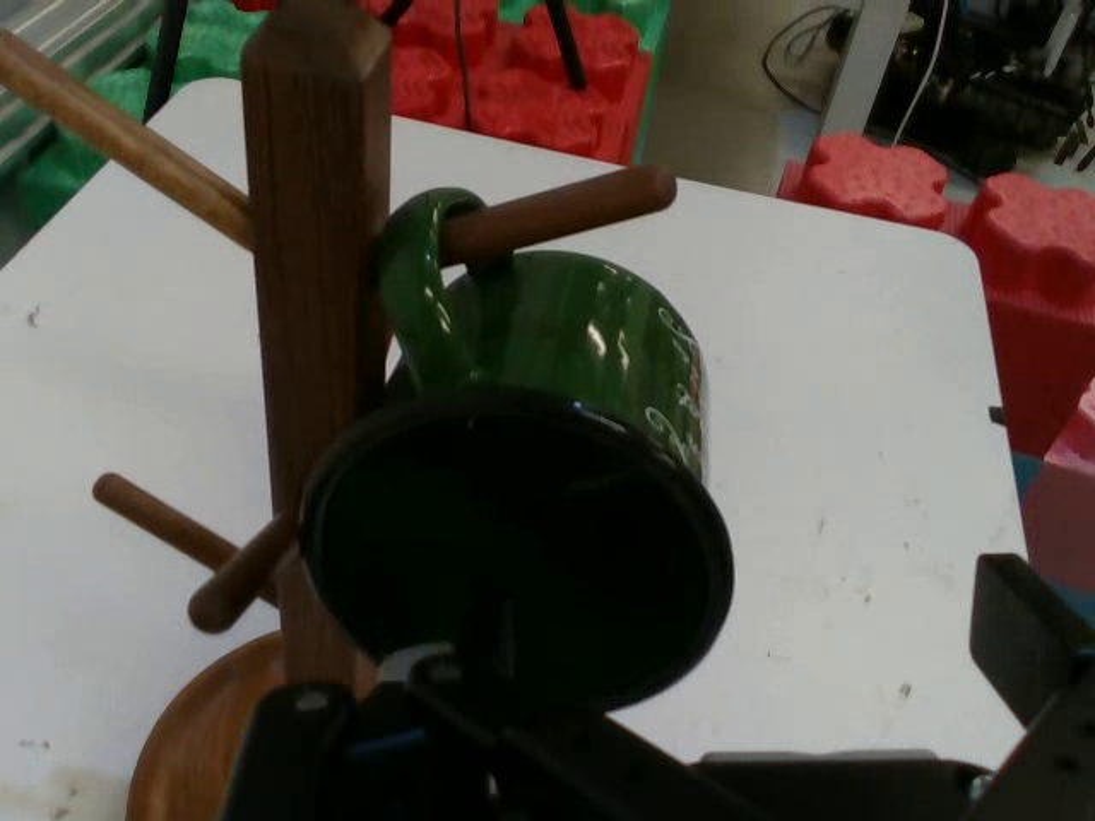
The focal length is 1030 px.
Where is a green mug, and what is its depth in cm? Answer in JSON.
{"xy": [526, 503], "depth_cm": 23.1}
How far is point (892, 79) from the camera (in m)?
2.06
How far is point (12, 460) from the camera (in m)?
0.51
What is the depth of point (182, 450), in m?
0.53
